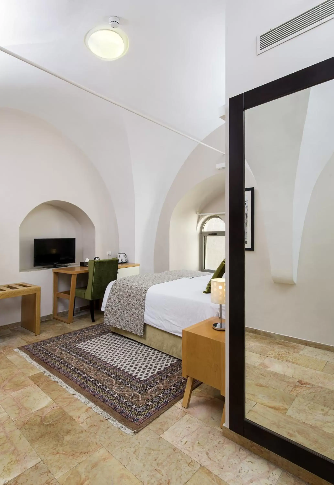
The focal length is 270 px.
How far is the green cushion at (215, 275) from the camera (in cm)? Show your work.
Endpoints: (225, 258), (204, 293)
Real size: about 41.9 cm
Size in pixels = sqrt((225 - 204)^2 + (293 - 258)^2) = 41 px
Distance from the camera = focal length * real size / size in pixels = 270 * 41.9 / 41 = 275.9 cm
